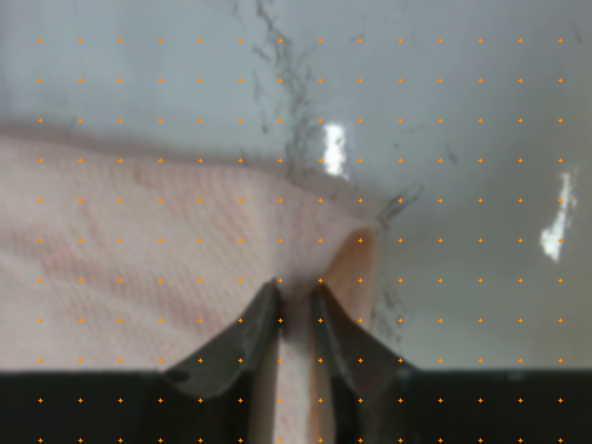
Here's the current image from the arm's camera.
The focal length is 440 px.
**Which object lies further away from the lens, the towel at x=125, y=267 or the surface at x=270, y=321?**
The towel at x=125, y=267

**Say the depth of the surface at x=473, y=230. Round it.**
5 in

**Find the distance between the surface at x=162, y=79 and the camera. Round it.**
7 in

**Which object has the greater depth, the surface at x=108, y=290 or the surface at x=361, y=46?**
The surface at x=108, y=290

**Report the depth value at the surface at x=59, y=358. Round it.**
9 in

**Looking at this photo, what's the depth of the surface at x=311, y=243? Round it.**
6 in

